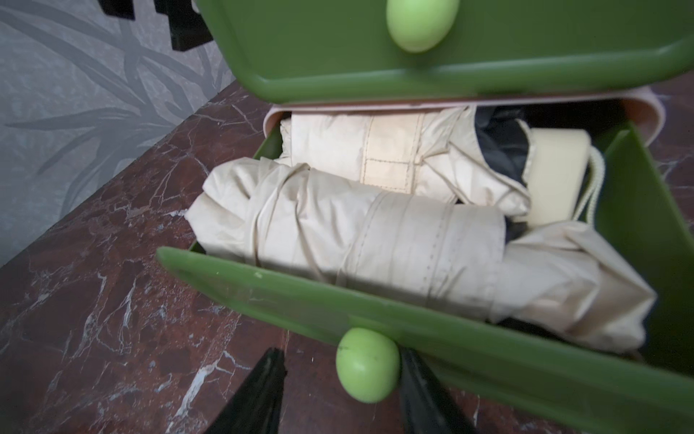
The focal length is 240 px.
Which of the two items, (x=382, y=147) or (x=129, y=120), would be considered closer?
(x=382, y=147)

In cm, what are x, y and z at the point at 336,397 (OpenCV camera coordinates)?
(-0.2, 12.5, 18.2)

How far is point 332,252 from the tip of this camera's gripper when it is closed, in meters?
0.040

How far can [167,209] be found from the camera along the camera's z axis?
0.351 m

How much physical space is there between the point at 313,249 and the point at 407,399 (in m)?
0.065

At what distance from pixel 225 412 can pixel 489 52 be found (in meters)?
0.134

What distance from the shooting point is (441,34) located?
7.3 cm

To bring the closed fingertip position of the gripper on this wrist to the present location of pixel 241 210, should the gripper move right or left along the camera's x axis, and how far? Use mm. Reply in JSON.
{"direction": "left", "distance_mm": 53}

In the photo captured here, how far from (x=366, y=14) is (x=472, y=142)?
0.065 metres

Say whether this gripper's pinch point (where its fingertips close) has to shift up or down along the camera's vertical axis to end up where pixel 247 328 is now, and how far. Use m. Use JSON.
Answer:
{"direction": "down", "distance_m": 0.044}

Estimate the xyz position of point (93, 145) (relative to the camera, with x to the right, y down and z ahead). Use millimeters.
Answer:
(-455, -126, 450)

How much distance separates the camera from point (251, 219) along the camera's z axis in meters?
0.123

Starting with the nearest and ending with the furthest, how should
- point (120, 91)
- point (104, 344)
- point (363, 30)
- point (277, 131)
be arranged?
point (363, 30)
point (277, 131)
point (104, 344)
point (120, 91)

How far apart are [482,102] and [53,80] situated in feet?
2.030

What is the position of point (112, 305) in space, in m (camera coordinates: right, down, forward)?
(-0.253, 0.090, 0.273)

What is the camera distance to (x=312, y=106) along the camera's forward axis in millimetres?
136

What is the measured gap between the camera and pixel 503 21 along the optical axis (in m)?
0.079

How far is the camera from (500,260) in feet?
0.287

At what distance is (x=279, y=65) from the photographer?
0.392 feet

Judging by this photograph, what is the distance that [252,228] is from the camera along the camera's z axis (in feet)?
0.398

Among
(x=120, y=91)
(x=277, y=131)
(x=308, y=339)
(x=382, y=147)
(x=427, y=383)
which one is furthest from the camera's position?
(x=120, y=91)

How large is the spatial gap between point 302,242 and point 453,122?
0.088 m

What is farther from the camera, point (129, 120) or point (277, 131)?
point (129, 120)

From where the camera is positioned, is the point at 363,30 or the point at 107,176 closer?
the point at 363,30

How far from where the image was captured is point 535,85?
0.086 metres

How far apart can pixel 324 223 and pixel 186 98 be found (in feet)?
2.042

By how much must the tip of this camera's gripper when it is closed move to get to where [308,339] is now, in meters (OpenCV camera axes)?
(-0.027, 0.046, 0.115)
